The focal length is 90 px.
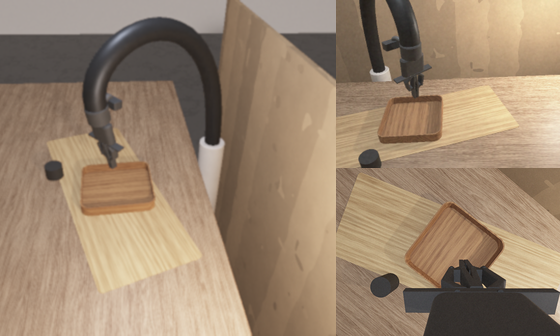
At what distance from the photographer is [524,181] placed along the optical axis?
467 millimetres

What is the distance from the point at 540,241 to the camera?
276mm

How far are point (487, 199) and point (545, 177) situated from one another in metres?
0.371

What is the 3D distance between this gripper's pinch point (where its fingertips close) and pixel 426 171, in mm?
303

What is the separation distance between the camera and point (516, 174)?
0.468 metres

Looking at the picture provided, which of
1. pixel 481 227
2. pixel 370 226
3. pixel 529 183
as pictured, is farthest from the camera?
pixel 529 183

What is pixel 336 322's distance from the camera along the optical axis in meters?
0.295

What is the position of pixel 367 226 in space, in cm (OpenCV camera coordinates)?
(-25.0, -7.9, 28.5)

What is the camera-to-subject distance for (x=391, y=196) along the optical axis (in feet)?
0.923

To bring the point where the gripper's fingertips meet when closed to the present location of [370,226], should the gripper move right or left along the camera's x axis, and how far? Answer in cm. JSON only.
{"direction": "left", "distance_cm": 27.1}

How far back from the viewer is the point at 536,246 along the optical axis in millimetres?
275

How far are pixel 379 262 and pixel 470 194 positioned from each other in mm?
349

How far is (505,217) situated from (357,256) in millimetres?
471

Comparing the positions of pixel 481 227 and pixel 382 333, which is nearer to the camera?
pixel 481 227

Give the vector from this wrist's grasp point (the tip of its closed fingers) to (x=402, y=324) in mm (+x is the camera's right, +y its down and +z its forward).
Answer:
(-172, 208, 119)

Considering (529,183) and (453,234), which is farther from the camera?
(529,183)

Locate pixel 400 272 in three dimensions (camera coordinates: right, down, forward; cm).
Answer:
(-14.8, 6.3, 28.6)

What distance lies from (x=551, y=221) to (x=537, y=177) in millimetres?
306

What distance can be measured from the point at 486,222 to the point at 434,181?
20.5 cm

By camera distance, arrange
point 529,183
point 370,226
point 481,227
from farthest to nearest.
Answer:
1. point 529,183
2. point 370,226
3. point 481,227

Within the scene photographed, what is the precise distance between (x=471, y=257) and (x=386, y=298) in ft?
0.974

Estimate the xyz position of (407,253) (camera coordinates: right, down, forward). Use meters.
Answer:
(-0.113, 0.005, 0.259)

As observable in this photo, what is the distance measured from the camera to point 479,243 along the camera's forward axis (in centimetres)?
27.6

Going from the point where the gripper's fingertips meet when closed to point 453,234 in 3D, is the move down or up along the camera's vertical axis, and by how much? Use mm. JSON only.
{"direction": "up", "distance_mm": 76}

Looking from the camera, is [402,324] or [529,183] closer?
[402,324]

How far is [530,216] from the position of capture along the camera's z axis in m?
0.275

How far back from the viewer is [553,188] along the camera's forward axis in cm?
41.1
